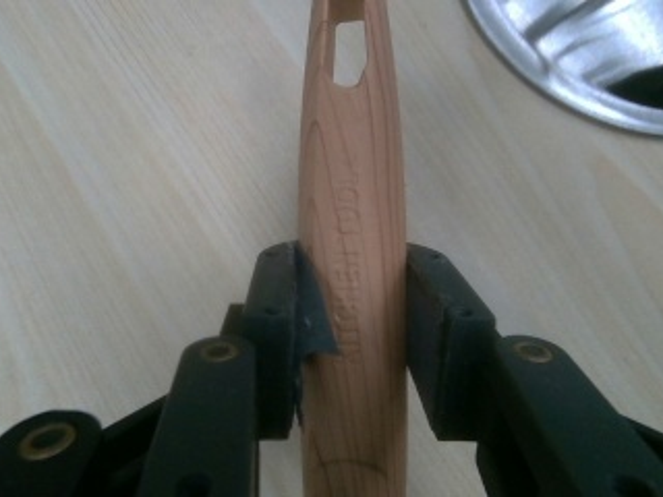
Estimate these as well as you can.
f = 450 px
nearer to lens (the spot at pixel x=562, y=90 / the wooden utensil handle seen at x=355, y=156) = The wooden utensil handle seen at x=355, y=156.
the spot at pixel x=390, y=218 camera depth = 0.09 m.
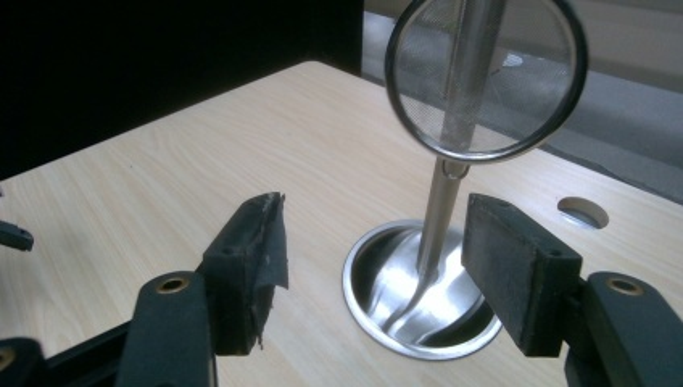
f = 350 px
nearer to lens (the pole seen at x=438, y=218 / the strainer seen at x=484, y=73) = The strainer.
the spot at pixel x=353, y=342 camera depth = 0.28 m.
